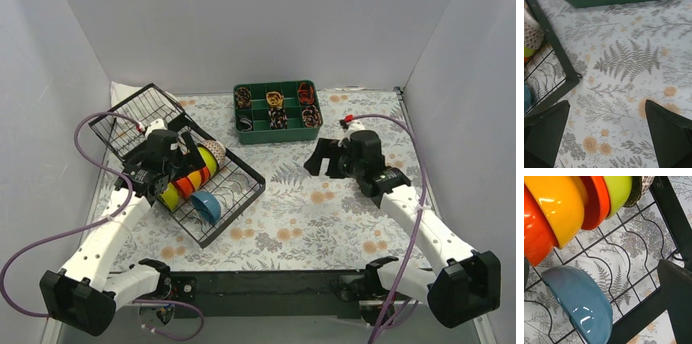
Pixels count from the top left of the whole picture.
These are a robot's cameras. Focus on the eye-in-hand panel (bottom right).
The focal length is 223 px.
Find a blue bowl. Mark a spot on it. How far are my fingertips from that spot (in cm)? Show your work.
Where the fingertips would meet: pixel (592, 264), depth ≈ 14.9 cm
Blue bowl: pixel (582, 303), depth ≈ 22.8 cm
Ahead = object depth - fingertip depth = 22.8 - 14.9 = 7.9 cm
Right of the fingertips ≈ -1.1 cm
Down from the fingertips ≈ 5.0 cm
Total distance = sqrt(ahead^2 + right^2 + down^2) = sqrt(7.9^2 + (-1.1)^2 + 5.0^2) = 9.4 cm
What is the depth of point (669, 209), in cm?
33.3
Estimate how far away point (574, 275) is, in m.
0.250
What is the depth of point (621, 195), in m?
0.244
